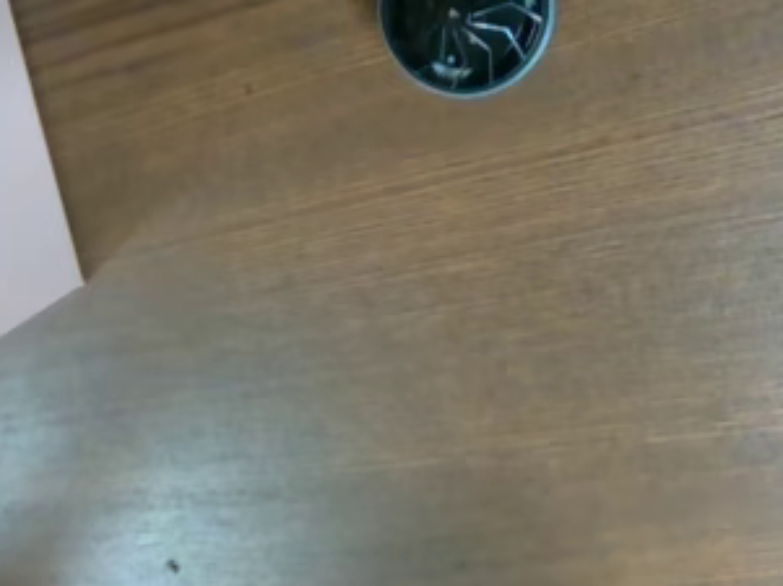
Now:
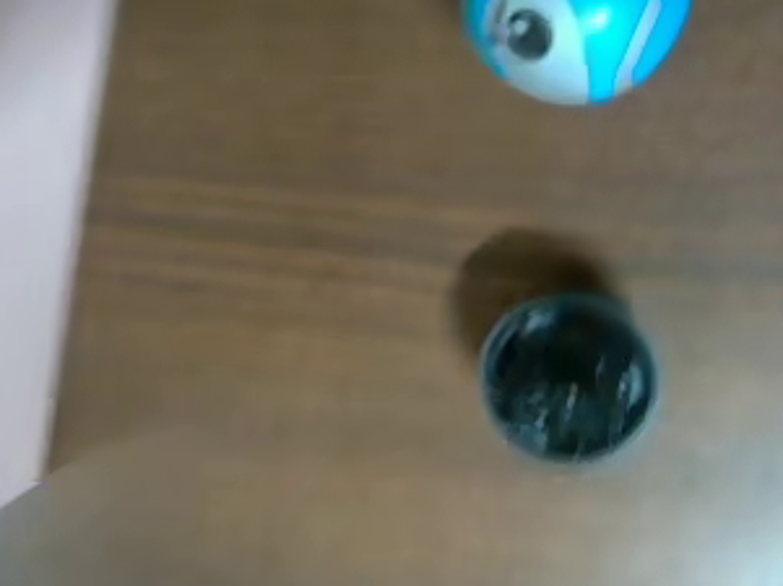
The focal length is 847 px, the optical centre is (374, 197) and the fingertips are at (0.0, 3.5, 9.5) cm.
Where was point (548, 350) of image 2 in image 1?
out of view
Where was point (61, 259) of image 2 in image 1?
[22, 81]
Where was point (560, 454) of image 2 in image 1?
[477, 79]
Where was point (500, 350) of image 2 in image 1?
[391, 1]
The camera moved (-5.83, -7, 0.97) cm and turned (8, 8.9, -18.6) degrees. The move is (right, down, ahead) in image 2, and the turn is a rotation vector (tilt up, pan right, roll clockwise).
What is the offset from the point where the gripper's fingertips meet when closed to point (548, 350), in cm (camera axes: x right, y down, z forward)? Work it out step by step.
Match in image 1: out of view, so can't triangulate
Estimated depth ≈ 24.7 cm
Right of the camera = (x − centre x) × depth / focal length = (548 − 374) × 24.7 / 847 = 5.1 cm
Down from the camera = (y − centre y) × depth / focal length = (350 − 197) × 24.7 / 847 = 4.5 cm
From the fingertips = (right, down, depth) − fingertips = (5.1, 4.5, 24.7) − (0.0, 3.5, 9.5) = (5.1, 1.0, 15.2) cm
Between the fingers? no
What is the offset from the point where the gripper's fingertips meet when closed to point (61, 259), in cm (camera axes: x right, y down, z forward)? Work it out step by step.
Match in image 1: (22, 81)
Lens distortion: small
Without the rotation = (22, 81) rotated by (-8, -8.9, 18.6) degrees = (-92, 60)
Disparity in y = 60 − 259 = -199 px
Pixels from centre = 60 − 197 = -137 px
Depth = (focal length × move down − pixels from centre × move ahead) / disparity = (847 × (-7) − (-137) × 0.97) / (-199) = (-5929 − (-132.89)) / (-199) = -5796.11 / (-199) = 29.1 cm
Right of the camera = (x − centre x) × depth / focal length = (61 − 374) × 29.1 / 847 = -10.8 cm
Down from the camera = (y − centre y) × depth / focal length = (259 − 197) × 29.1 / 847 = 2.1 cm
From the fingertips = (right, down, depth) − fingertips = (-10.8, 2.1, 29.1) − (0.0, 3.5, 9.5) = (-10.8, -1.4, 19.6) cm
Between the fingers? no
